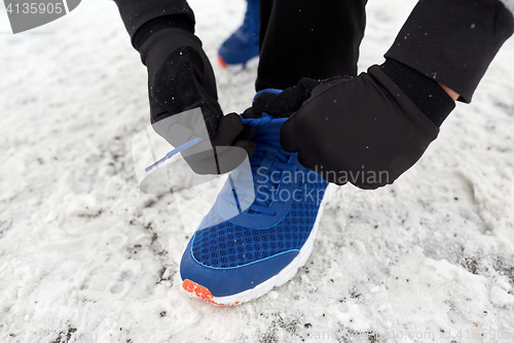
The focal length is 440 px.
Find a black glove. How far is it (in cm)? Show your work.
Position in the image: (352, 128)
Edges: (253, 107), (430, 142)
Apparent size = √((430 - 253)² + (142 - 107)²) = 180 px
Physical size ≈ 13.3 cm
Distance = focal length × physical size / apparent size = 440 × 13.3 / 180 = 32.5 cm
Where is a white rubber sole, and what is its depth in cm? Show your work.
Position in the image: (274, 278)
Edges: (213, 303), (334, 187)
Apparent size = √((334 - 213)² + (303 - 187)²) = 168 px
Physical size ≈ 15.3 cm
Distance = focal length × physical size / apparent size = 440 × 15.3 / 168 = 40.1 cm
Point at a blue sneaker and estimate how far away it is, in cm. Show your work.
Position in the image: (256, 227)
Edges: (213, 303), (297, 159)
Apparent size = √((297 - 213)² + (303 - 159)²) = 167 px
Physical size ≈ 15.7 cm
Distance = focal length × physical size / apparent size = 440 × 15.7 / 167 = 41.4 cm
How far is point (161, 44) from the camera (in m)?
0.394
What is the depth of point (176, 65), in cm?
37.1
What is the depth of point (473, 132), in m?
0.576
